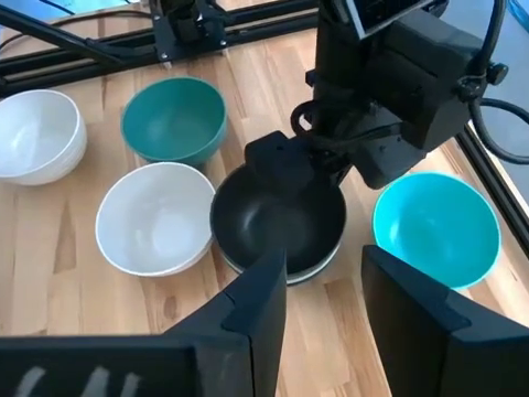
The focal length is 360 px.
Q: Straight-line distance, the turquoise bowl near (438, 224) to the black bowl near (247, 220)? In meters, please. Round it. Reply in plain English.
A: Between the turquoise bowl near (438, 224) and the black bowl near (247, 220), the distance is 0.26 m.
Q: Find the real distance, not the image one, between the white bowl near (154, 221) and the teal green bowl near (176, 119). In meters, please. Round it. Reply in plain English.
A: Measured point to point, the white bowl near (154, 221) and the teal green bowl near (176, 119) are 0.18 m apart.
